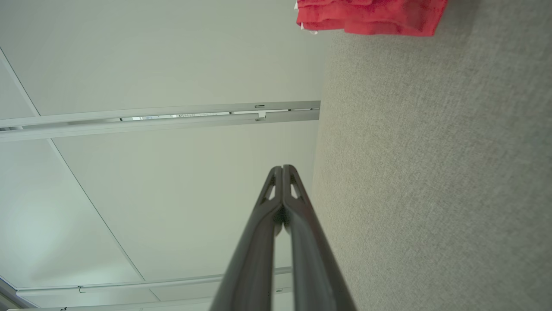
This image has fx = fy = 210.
Prompt: What is the distance between the camera and the surface at [482, 61] in mm? Number only.
Response: 114

Prompt: How far back from the lens is the surface at [467, 281] in mm? Number only.
Response: 132

Prompt: Depth of the surface at [98, 188] from the viewer in mm? Number only.
Response: 755

Prompt: Judging by depth only, is the surface at [376, 244] nearer to the viewer than the surface at [158, 84]? Return a boolean.
Response: True

Prompt: Would you say the surface at [220, 19] lies more than 1000 mm from where the camera is? Return a boolean.
Response: False

Prompt: Any idea how far the surface at [376, 244] is from the surface at [482, 61] in mm? Number only.
Response: 191

Prompt: Estimate the camera's range to the surface at [65, 26]. Measure in mm. Number only.
Response: 514

